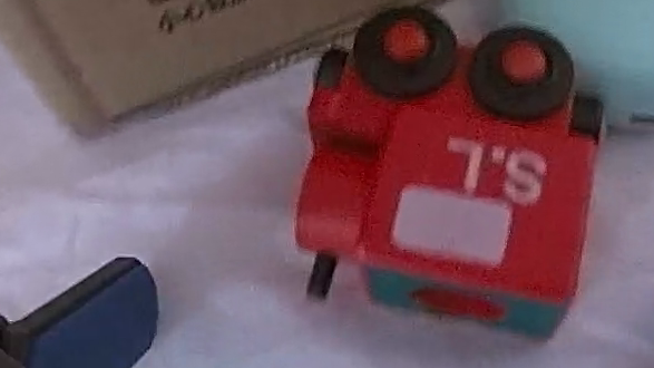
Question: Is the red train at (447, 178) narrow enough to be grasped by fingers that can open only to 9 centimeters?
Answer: yep

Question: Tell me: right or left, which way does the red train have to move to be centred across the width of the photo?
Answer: left

